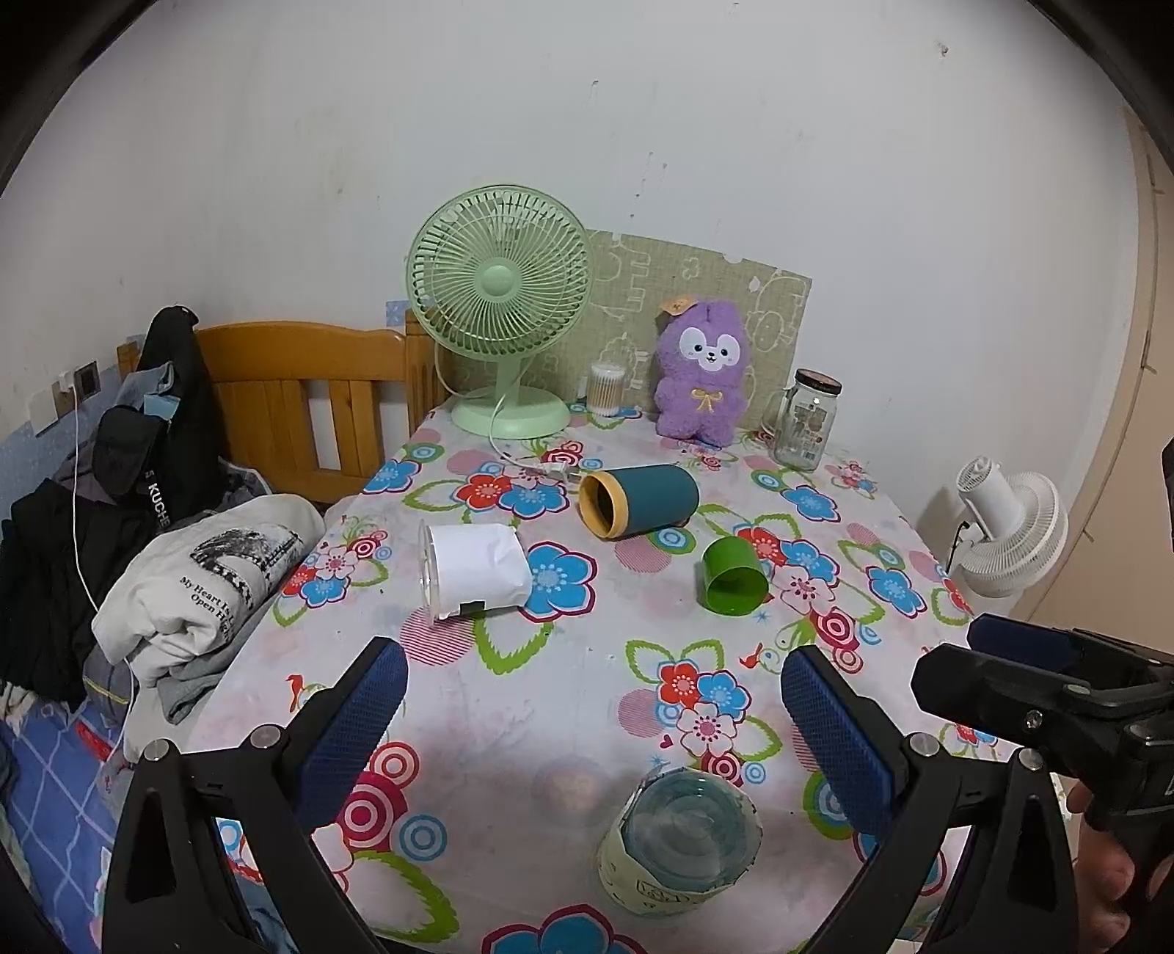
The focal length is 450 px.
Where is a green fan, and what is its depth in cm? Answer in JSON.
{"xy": [499, 266], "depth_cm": 42.7}
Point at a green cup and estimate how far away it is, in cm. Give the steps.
Position in the image: (735, 584)
Edge pixels: (735, 536), (735, 616)
Span in the image = 616 - 536 = 80 px
Physical span ≈ 6.7 cm
Depth = focal length · physical span / span in the image = 450 · 6.7 / 80 = 37.7 cm
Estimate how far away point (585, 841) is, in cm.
19.7
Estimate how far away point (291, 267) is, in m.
0.591
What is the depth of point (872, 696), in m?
0.288
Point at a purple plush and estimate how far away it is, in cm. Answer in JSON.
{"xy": [703, 352], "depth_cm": 60.3}
